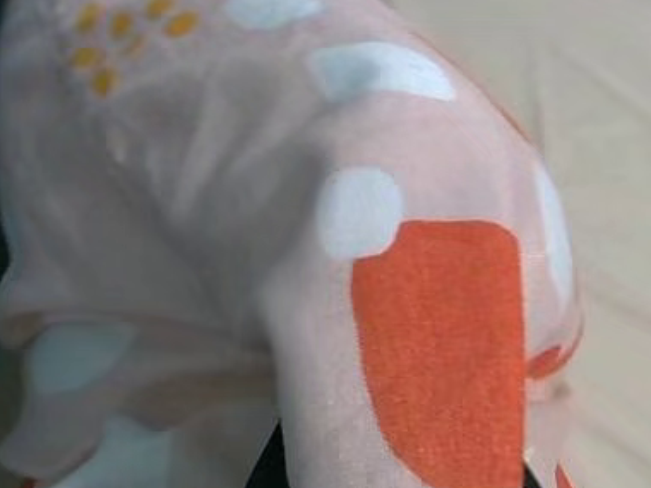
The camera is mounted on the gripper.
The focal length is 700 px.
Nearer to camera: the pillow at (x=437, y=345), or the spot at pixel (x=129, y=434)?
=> The pillow at (x=437, y=345) is closer to the camera.
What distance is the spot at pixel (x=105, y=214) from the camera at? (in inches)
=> It's roughly 7 inches from the lens.
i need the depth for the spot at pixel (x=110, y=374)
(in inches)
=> About 6 inches from the camera.
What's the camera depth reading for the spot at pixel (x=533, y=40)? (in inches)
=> The depth is 28 inches.
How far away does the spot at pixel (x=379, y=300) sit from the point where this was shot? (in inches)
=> The camera is 3 inches from the spot at pixel (x=379, y=300).
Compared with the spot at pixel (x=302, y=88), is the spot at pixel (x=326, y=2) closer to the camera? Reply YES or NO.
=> NO.
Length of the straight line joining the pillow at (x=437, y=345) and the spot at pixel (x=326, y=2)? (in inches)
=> About 5 inches apart.
